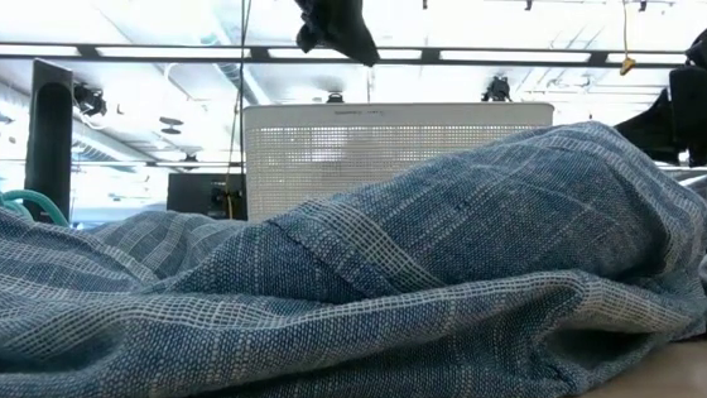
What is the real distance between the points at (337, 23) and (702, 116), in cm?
38.7
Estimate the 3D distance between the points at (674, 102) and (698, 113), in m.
0.02
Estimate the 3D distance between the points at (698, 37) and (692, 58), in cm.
2.0
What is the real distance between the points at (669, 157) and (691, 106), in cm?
12.6
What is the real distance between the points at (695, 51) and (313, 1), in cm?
41.1
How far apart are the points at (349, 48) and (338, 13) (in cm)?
6.5
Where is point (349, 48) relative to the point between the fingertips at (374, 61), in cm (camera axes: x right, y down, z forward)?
-3.3, -1.5, -0.3
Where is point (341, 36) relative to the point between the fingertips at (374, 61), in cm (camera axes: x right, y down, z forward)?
-4.0, -1.5, -4.0
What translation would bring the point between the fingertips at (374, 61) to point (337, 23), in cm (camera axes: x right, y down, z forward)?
-4.3, -2.4, -5.3
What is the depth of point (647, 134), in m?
0.42
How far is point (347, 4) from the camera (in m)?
0.49
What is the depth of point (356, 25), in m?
0.51
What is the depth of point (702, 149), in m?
0.47
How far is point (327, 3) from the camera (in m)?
0.46
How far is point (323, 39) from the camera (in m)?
0.54
